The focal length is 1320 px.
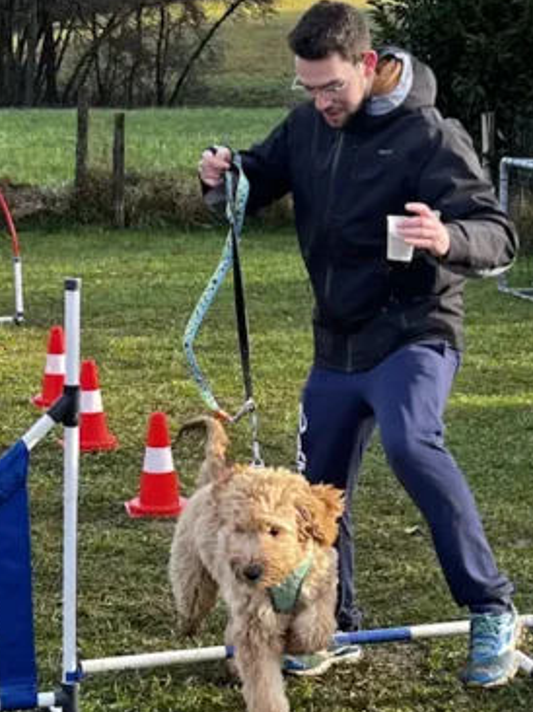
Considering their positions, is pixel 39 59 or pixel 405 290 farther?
pixel 39 59

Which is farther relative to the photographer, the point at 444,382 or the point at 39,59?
the point at 39,59

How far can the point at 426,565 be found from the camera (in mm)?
5593

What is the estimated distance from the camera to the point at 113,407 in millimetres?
8414

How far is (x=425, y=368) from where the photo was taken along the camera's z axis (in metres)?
4.18

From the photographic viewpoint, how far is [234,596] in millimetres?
3881

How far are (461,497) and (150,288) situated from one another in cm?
936

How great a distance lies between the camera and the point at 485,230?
3986mm

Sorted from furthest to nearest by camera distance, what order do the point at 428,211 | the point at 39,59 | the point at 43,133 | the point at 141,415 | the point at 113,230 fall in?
the point at 39,59 > the point at 43,133 > the point at 113,230 > the point at 141,415 > the point at 428,211

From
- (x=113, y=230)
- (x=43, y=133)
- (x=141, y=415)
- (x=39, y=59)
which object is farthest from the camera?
(x=39, y=59)

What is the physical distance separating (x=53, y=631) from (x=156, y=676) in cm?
56

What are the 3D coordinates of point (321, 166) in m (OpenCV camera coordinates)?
(0.18, -0.62, 4.32)

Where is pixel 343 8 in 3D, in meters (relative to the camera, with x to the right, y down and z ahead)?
(0.23, -1.04, 4.04)

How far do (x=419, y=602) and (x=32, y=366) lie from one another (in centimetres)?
514

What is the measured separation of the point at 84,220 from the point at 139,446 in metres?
11.1

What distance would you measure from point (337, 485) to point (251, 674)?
2.88ft

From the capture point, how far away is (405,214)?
4.16m

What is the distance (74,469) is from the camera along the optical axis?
12.8 feet

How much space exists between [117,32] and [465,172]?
38486 mm

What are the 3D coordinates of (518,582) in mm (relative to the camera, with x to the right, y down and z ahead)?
(1041, 935, 5383)

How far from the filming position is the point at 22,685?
153 inches

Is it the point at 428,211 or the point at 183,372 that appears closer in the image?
the point at 428,211

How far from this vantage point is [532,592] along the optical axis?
528 centimetres
